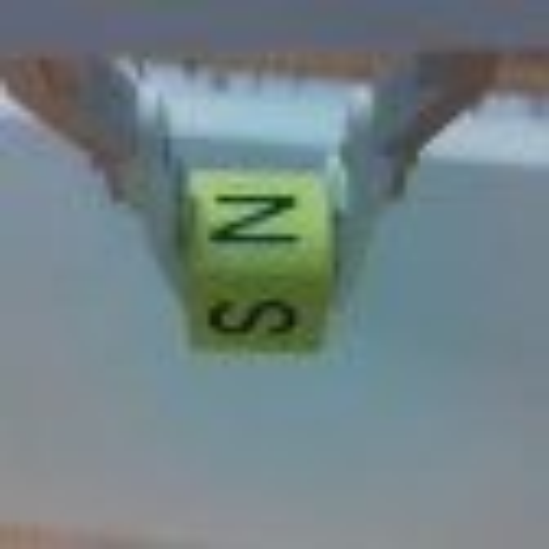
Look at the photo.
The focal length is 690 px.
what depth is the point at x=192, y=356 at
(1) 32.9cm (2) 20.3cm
1
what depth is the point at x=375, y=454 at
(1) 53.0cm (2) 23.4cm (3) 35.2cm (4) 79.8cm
3
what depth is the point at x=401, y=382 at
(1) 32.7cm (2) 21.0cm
1
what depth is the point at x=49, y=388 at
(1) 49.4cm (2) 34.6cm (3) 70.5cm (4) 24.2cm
2
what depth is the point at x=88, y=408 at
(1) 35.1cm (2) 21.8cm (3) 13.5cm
1
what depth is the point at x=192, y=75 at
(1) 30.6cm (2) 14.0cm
1
